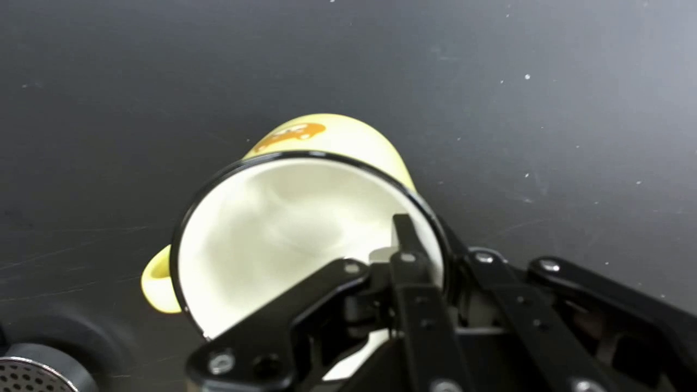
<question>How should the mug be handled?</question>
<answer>Grip gently and keep it level.</answer>
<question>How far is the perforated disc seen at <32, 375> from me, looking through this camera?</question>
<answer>Approximately 11in.</answer>
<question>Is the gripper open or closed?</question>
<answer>It's hard to tell, as the jaws overlap the mug's rim from this view.</answer>
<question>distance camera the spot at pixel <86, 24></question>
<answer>Approximately 9in.</answer>
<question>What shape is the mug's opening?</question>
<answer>The mug's opening is round.</answer>
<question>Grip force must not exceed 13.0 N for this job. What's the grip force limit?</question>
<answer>13.0 N</answer>
